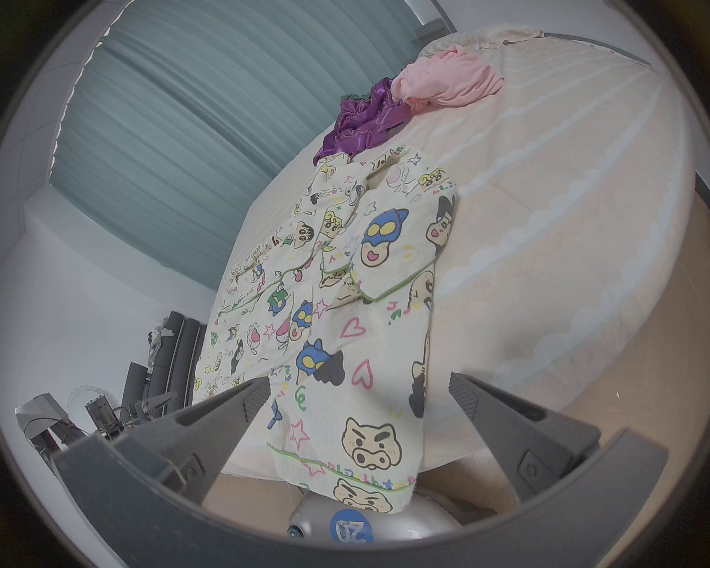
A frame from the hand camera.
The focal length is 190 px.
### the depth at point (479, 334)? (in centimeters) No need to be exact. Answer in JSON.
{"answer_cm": 11}

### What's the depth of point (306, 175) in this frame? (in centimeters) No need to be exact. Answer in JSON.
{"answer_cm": 58}

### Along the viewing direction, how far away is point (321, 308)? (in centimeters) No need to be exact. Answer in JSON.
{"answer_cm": 21}

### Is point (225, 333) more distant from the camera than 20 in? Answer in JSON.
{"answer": false}

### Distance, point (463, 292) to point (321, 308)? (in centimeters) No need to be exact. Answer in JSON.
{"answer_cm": 14}

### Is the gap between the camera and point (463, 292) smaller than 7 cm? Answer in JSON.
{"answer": false}

